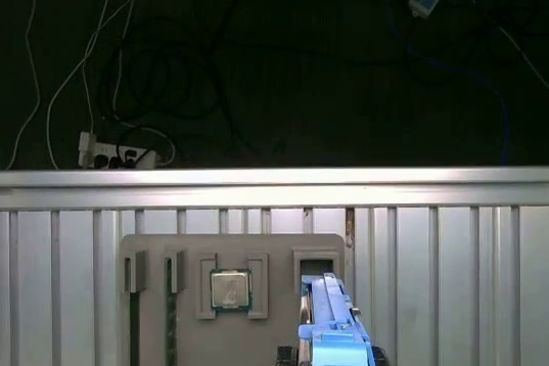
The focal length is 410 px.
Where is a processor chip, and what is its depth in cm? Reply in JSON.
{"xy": [229, 284], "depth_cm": 36.2}
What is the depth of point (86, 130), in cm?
121.8
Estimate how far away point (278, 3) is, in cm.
121.7
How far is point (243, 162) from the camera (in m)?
1.225
